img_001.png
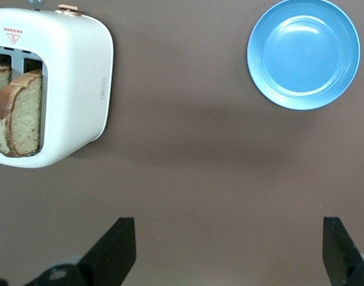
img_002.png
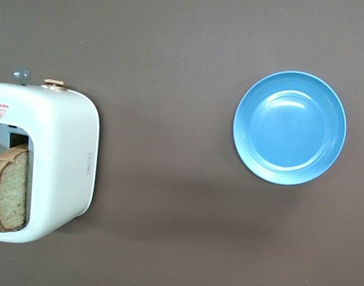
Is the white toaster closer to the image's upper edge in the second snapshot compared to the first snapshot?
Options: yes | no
no

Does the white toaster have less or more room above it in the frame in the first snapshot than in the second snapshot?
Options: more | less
less

